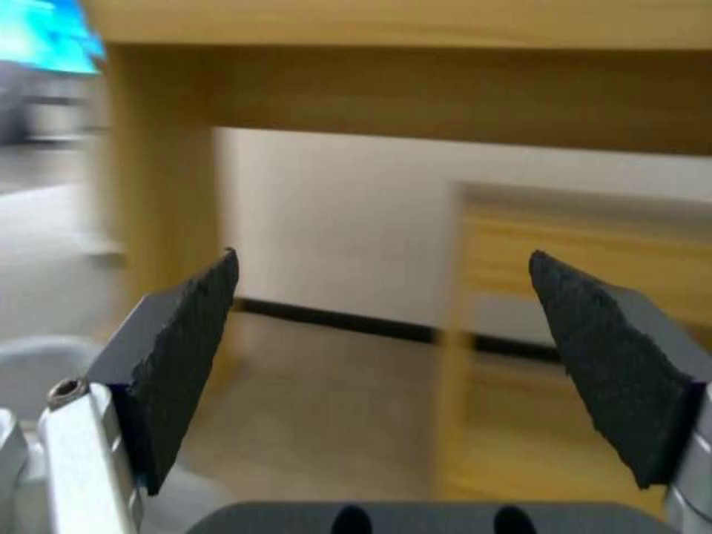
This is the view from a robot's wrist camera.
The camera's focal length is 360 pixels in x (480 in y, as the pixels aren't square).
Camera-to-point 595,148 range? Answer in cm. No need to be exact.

87

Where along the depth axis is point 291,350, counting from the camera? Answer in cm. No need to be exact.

126

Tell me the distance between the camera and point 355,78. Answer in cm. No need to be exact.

94

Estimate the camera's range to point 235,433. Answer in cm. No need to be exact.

93

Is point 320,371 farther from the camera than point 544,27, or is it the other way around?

point 320,371

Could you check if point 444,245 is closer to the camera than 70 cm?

No

